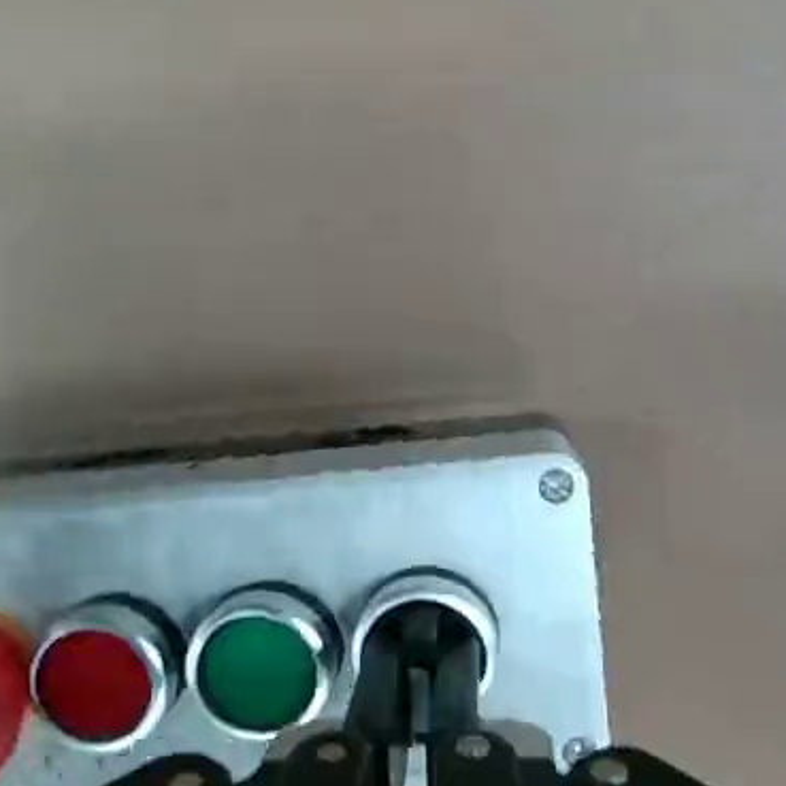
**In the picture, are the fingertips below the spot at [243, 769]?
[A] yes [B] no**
B

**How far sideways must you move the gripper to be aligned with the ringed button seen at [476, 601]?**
0.9 centimeters to the right

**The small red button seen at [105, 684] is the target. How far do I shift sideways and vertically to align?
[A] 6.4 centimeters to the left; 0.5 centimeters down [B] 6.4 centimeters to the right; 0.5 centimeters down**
A

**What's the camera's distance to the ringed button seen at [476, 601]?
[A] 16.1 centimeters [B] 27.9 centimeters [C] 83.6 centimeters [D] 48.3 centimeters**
A

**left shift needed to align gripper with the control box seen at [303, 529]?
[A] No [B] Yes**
B

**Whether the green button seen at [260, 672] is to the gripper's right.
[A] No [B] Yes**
A

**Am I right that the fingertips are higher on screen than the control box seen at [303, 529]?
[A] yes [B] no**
B

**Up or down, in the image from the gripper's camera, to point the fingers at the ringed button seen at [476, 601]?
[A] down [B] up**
B

